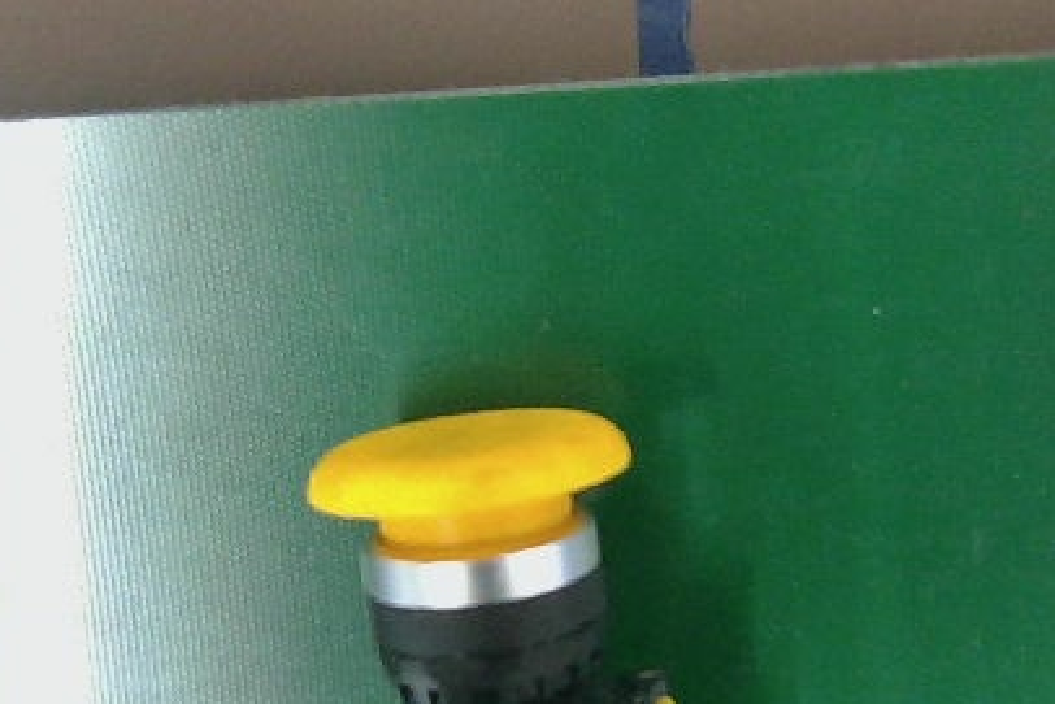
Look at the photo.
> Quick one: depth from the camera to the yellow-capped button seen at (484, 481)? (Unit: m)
0.144 metres.
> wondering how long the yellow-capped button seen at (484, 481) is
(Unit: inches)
1.6 inches.
